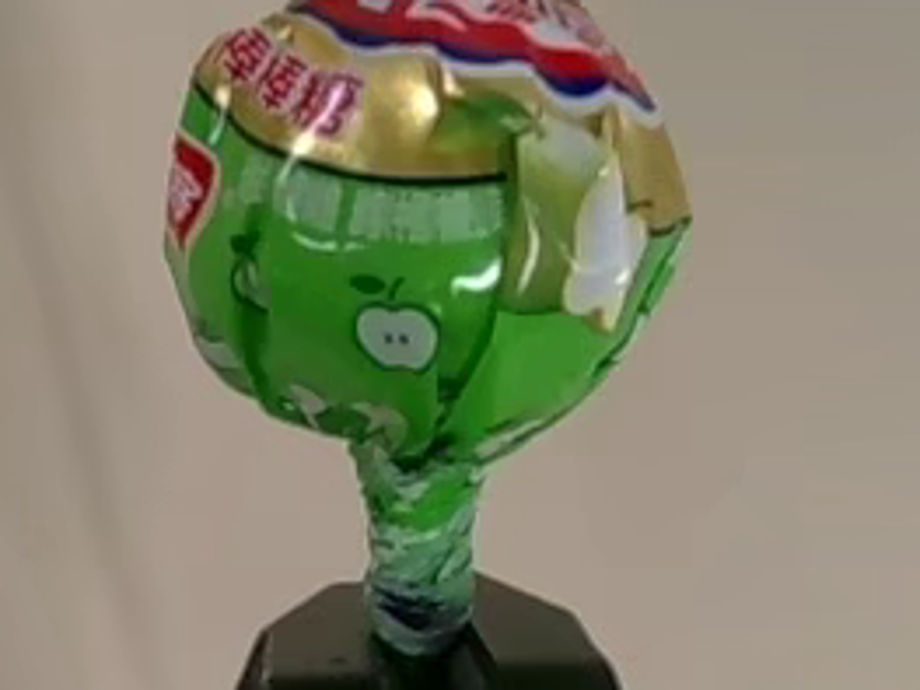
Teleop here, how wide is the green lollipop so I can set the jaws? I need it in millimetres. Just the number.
28
